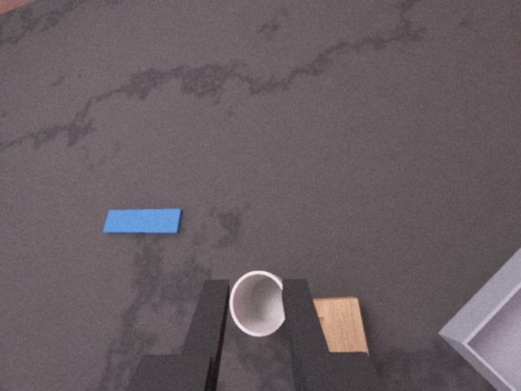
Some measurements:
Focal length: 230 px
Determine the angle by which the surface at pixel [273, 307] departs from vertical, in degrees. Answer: Approx. 90 deg.
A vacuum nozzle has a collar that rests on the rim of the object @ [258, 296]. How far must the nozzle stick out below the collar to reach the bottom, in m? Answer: Approx. 0.04 metres.
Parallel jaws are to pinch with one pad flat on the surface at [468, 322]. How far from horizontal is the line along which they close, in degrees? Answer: Approx. 0 deg.
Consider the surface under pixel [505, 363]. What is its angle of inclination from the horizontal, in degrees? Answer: Approx. 0 deg.
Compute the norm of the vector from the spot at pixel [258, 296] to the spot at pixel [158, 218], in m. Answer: Approx. 0.13 metres.
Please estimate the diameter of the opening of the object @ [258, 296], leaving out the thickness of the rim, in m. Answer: Approx. 0.04 metres.
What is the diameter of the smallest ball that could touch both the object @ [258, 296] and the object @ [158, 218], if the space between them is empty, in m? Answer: Approx. 0.09 metres.
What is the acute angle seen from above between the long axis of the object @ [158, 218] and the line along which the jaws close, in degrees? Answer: Approx. 3 deg.
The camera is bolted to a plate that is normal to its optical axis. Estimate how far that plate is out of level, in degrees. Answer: Approx. 24 deg.
